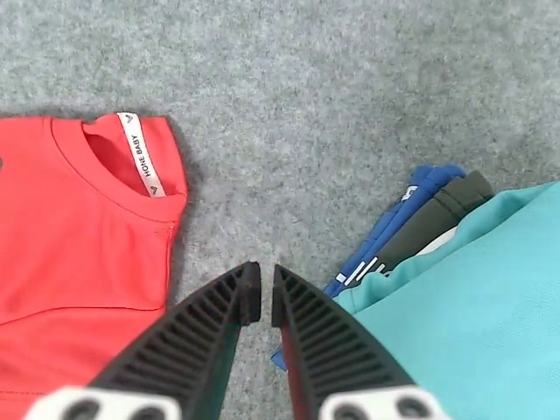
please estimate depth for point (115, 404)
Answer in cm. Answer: 7.3 centimeters
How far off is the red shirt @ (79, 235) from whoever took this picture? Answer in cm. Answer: 24.1 centimeters
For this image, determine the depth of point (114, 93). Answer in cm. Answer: 24.6 centimeters
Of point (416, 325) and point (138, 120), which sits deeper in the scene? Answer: point (138, 120)
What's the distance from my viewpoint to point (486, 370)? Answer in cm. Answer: 19.1 centimeters
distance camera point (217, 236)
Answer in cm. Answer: 25.8 centimeters
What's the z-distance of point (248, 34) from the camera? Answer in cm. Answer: 25.0 centimeters
